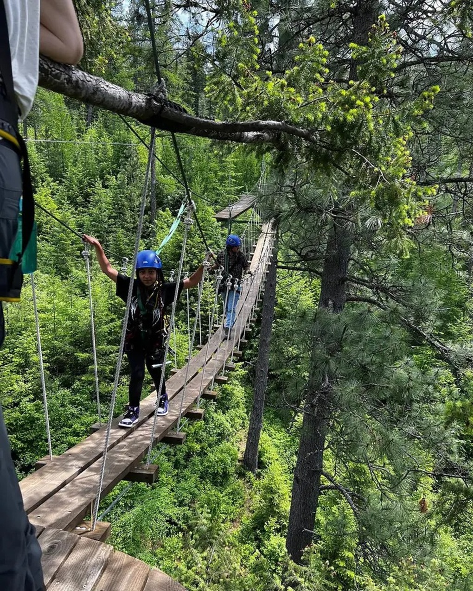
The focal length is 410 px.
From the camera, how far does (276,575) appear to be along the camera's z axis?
377cm

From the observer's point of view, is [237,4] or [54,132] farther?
[54,132]

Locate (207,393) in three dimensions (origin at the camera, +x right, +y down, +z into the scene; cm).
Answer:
(-18, 63, 260)

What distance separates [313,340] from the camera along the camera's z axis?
316 cm

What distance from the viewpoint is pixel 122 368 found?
5.75 metres

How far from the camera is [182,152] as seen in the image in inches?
396

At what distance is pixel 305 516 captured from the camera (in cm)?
362

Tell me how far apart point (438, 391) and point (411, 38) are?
279 centimetres

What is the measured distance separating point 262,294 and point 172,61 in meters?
4.74

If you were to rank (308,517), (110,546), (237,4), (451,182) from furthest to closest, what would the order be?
(308,517)
(451,182)
(237,4)
(110,546)

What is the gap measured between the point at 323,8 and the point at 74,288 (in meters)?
4.72

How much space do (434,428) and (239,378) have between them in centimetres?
421

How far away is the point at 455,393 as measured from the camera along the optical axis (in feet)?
9.62

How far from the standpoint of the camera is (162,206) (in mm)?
9344

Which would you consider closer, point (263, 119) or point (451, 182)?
point (263, 119)

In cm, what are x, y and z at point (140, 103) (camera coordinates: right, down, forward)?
(-23, -47, 98)

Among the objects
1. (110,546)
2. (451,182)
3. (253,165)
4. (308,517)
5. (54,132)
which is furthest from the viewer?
(253,165)

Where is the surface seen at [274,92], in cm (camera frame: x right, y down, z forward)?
(16, -85, 171)

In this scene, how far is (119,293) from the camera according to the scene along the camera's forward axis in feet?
6.79

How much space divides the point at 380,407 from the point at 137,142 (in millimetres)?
8357

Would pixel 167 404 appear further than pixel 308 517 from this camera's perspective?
No

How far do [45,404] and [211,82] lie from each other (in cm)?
167

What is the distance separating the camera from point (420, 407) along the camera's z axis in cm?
317
